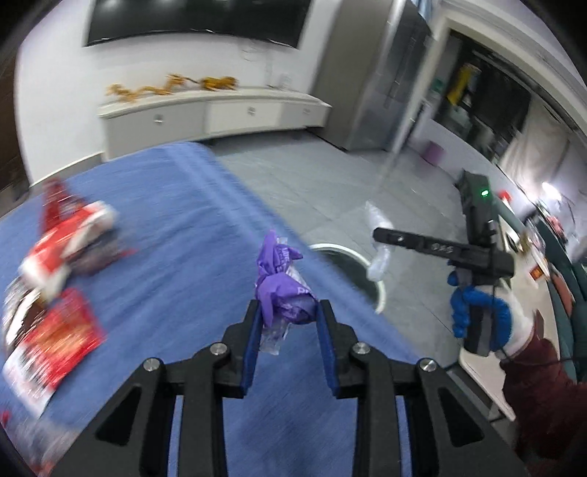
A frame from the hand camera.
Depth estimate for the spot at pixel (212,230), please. Approx. 26.7 cm
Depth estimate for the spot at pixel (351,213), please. Approx. 126.8 cm
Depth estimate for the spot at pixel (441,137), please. Approx. 287.4 cm
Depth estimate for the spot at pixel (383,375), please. Approx. 6.2 cm
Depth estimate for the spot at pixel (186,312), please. Approx. 19.1 cm
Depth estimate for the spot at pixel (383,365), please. Approx. 6.7 cm
